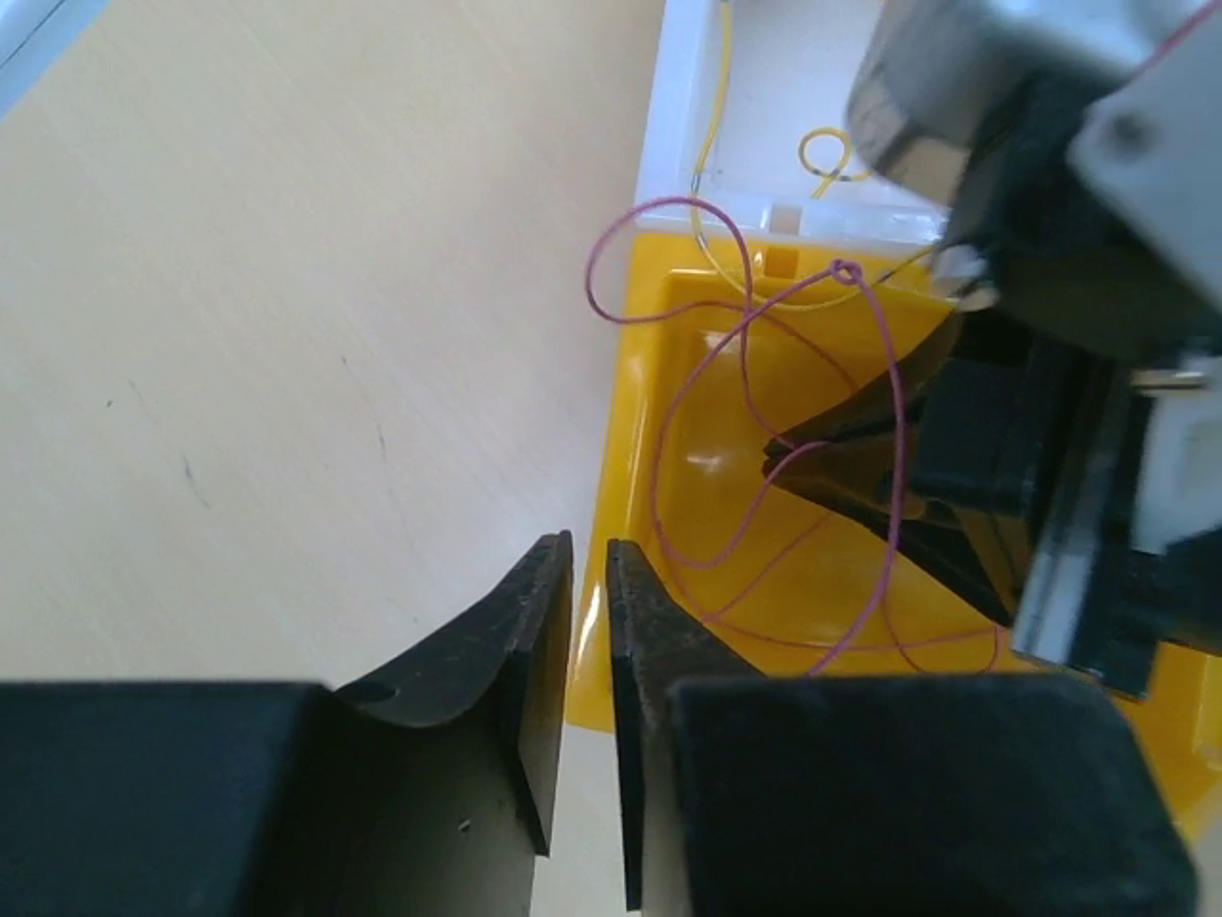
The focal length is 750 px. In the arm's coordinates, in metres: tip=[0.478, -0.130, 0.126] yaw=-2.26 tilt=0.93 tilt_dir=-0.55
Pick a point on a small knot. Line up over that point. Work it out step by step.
Small knot: at (846, 272)
Where the gripper would land: (654, 525)
Error right in the picture: about 0.054 m
Error up in the picture: about 0.062 m
Picture right, in the arm's axes = (cos(yaw), sin(yaw)) = (cos(-2.26), sin(-2.26)) = (-0.636, -0.772)
Picture up, in the arm's axes = (-sin(yaw), cos(yaw)) = (0.772, -0.636)
Move = error right * picture right + error up * picture up = 0.054 * (-0.636, -0.772) + 0.062 * (0.772, -0.636) = (0.014, -0.081) m
New position = tip + move = (0.478, -0.130) + (0.014, -0.081) = (0.492, -0.211) m
Length of the move = sqrt(0.014^2 + (-0.081)^2) = 0.082 m
Lined up before moving (within 0.02 m)? 0.082 >= 0.02, so no
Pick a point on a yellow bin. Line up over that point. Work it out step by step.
Yellow bin: at (816, 591)
Where the gripper would land: (654, 525)
Error right in the picture: about 0.052 m
Error up in the picture: about -0.022 m
Picture right, in the arm's axes = (cos(yaw), sin(yaw)) = (cos(-2.26), sin(-2.26)) = (-0.636, -0.772)
Picture up, in the arm's axes = (-sin(yaw), cos(yaw)) = (0.772, -0.636)
Move = error right * picture right + error up * picture up = 0.052 * (-0.636, -0.772) + (-0.022) * (0.772, -0.636) = (-0.050, -0.026) m
New position = tip + move = (0.478, -0.130) + (-0.050, -0.026) = (0.428, -0.156) m
Length of the move = sqrt((-0.050)^2 + (-0.026)^2) = 0.056 m
Lined up before moving (within 0.02 m)? 0.056 >= 0.02, so no
